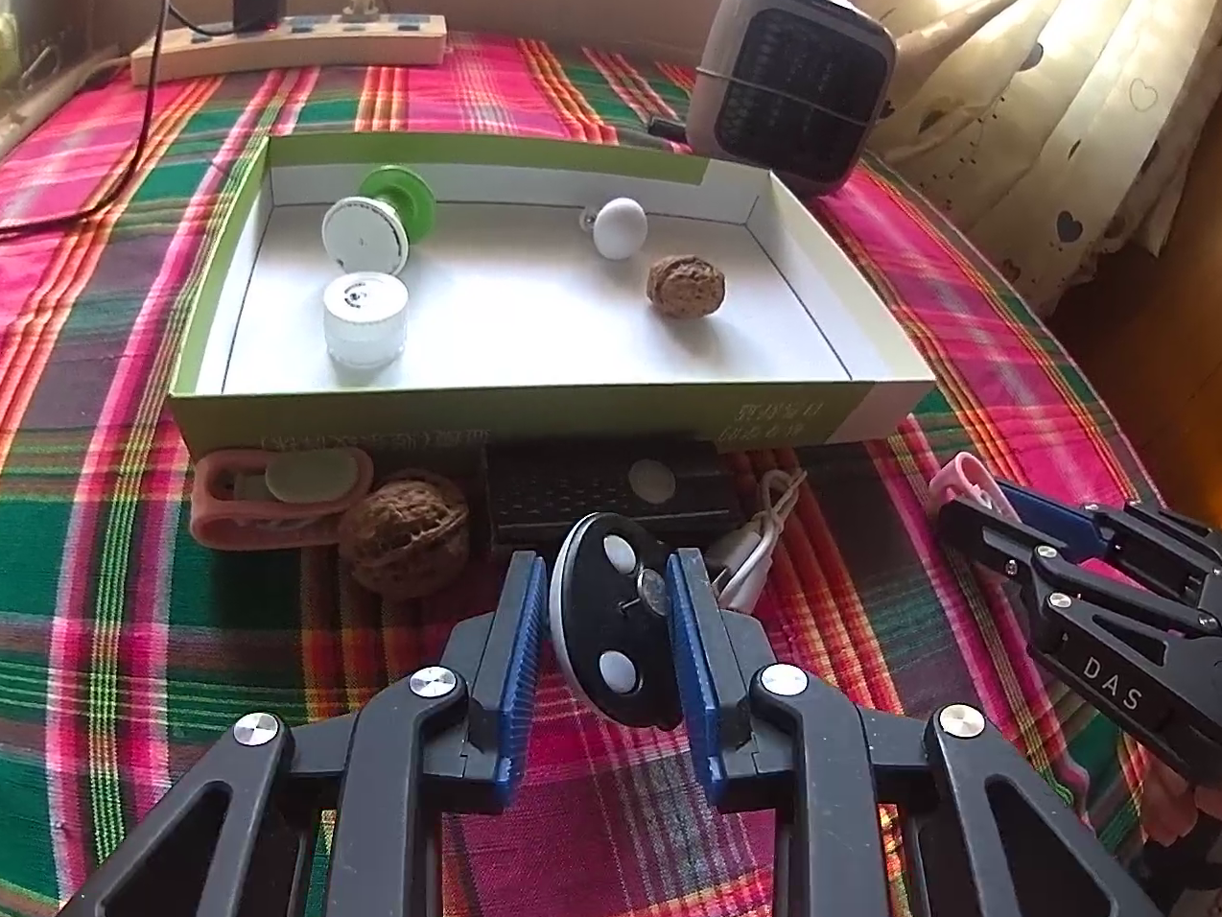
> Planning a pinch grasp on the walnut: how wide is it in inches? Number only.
1.2
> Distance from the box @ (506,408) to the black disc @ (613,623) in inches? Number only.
2.3
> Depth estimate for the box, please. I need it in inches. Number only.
5.5
